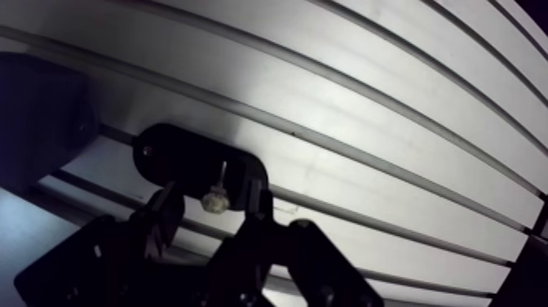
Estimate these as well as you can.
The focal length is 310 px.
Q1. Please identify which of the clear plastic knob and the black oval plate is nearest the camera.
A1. The clear plastic knob

